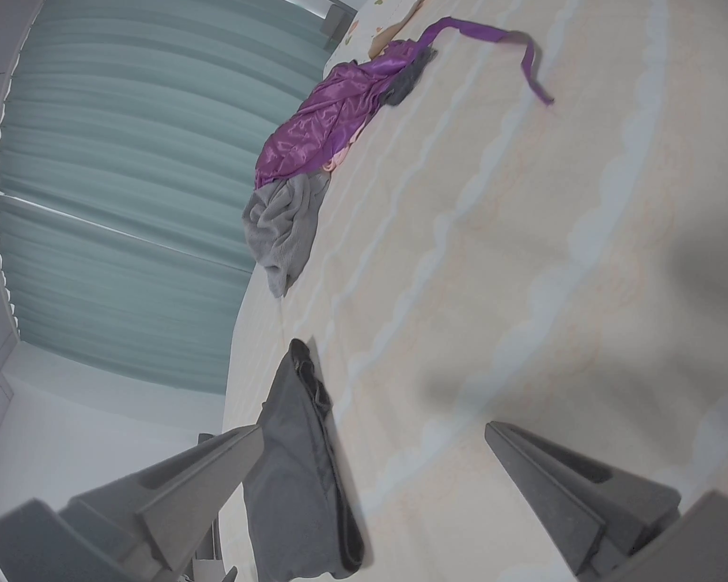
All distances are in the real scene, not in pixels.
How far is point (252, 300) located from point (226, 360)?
1647 millimetres

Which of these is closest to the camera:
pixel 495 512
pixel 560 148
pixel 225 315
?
pixel 495 512

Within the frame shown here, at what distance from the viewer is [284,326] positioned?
1.278ft

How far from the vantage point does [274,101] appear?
1190mm

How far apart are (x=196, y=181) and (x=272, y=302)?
1327mm

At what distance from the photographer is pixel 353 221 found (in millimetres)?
268

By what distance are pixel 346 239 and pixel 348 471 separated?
0.732ft

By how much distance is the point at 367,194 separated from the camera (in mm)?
259

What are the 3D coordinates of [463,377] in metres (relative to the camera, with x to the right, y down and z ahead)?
(0.047, 0.040, 0.106)

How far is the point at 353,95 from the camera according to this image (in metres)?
0.331

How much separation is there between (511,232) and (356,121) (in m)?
0.359

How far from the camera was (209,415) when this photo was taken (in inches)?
82.54

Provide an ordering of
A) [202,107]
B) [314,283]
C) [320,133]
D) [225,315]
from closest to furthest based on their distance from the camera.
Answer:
[314,283] < [320,133] < [202,107] < [225,315]

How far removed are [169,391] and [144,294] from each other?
117.9cm

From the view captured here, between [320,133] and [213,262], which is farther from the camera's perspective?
[213,262]

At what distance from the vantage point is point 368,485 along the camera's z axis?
130mm

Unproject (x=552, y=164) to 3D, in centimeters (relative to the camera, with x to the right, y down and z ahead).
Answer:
(9.0, -6.2, 9.3)

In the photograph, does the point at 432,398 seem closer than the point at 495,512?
No

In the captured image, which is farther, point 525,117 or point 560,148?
point 525,117

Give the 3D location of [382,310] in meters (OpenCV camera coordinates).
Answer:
(0.014, 0.014, 0.176)

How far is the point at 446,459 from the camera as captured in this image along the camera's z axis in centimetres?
9.6

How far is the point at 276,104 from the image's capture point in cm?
120.3

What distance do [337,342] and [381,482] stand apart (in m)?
0.123
